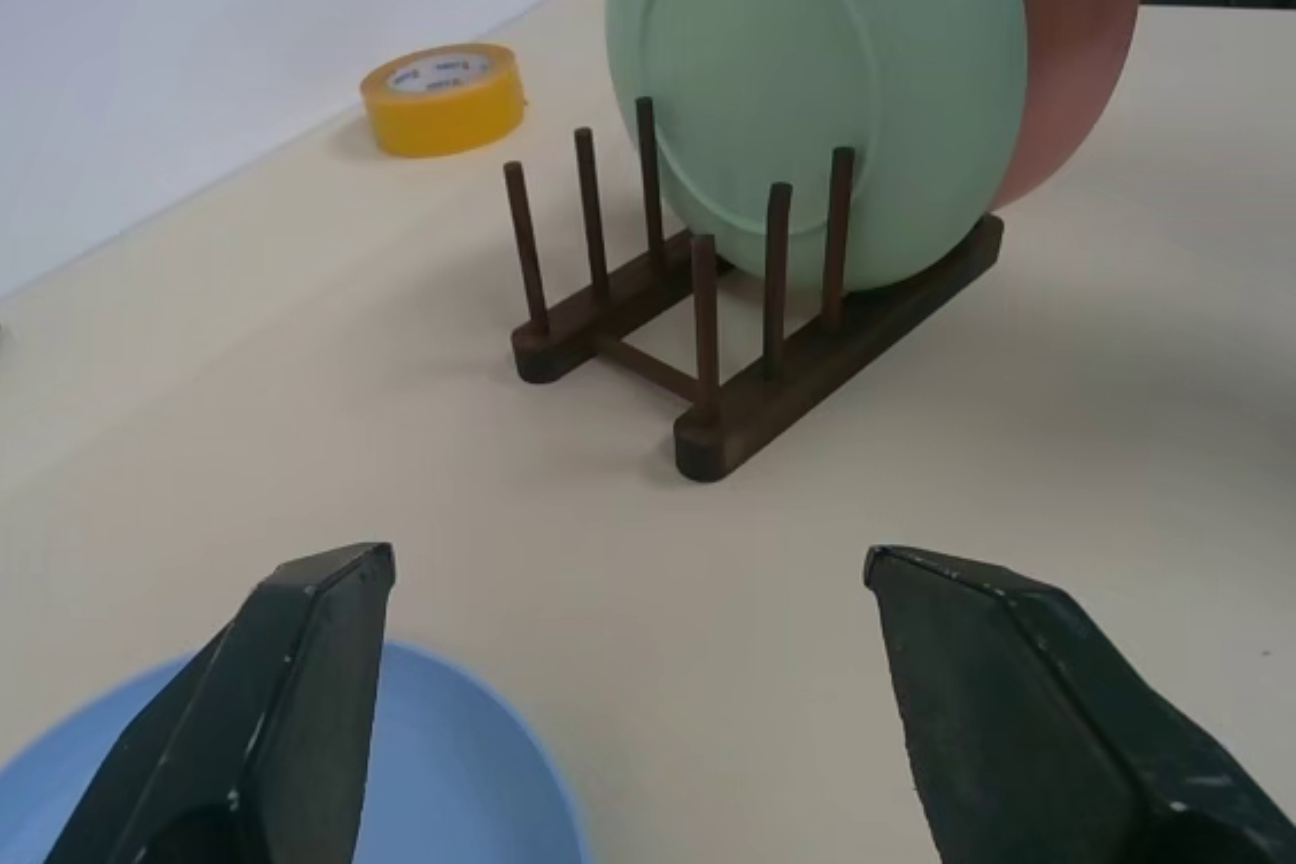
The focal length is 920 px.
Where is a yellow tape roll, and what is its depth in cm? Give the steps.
Position in the image: (440, 99)
Edges: (370, 119), (520, 81)
Size in pixels = √((520 - 370)² + (119 - 81)²) = 155 px
True size ≈ 10.0 cm
Distance from the camera = focal length × true size / size in pixels = 920 × 10.0 / 155 = 59.4 cm
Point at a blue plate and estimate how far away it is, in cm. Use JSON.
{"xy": [472, 826], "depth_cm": 23.7}
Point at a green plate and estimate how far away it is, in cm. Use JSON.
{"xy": [777, 54], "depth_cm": 31.8}
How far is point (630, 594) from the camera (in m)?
0.30
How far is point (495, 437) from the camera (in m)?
0.37
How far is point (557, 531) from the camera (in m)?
0.32
